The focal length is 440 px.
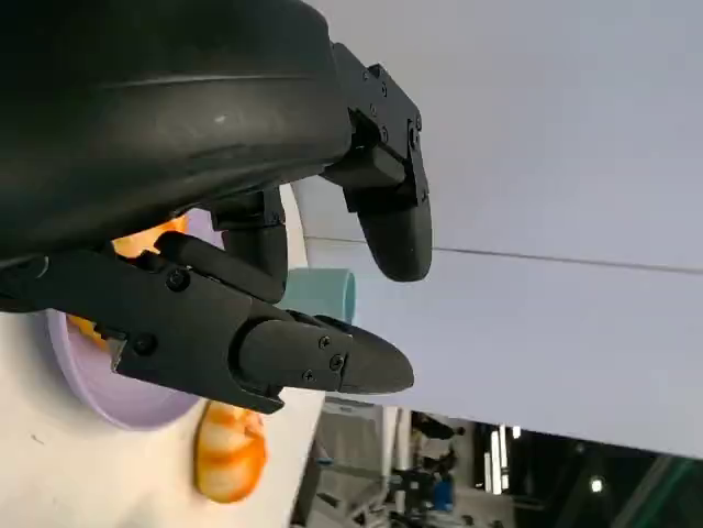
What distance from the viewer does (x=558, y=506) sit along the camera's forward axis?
291.3 centimetres

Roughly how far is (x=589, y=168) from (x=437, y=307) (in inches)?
9.77

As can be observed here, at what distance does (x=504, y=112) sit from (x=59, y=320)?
409 mm

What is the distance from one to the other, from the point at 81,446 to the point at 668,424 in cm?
67.6

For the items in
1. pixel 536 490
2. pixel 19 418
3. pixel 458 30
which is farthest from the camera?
pixel 536 490

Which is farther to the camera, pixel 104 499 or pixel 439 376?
pixel 439 376

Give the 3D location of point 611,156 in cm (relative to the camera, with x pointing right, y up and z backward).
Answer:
(24.9, 10.7, -42.1)

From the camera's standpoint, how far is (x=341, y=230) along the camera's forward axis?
567mm

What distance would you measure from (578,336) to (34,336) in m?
0.55

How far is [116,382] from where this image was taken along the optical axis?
0.850 ft

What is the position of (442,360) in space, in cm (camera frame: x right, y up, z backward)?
(12.2, -13.7, -62.5)

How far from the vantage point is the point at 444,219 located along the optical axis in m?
0.51

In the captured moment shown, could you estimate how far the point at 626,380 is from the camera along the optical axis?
1.826 feet

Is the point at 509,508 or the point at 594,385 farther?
the point at 509,508

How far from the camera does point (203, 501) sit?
14.90 inches

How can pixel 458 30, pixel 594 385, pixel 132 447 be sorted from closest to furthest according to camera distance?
pixel 132 447, pixel 458 30, pixel 594 385

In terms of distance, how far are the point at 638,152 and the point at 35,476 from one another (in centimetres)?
52.4

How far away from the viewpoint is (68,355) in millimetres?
200

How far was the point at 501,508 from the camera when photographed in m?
2.94

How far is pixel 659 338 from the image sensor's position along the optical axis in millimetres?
513

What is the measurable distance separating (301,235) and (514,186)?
10.72 inches

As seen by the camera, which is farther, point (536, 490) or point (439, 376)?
point (536, 490)

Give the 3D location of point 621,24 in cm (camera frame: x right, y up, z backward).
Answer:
(22.3, 20.5, -36.2)
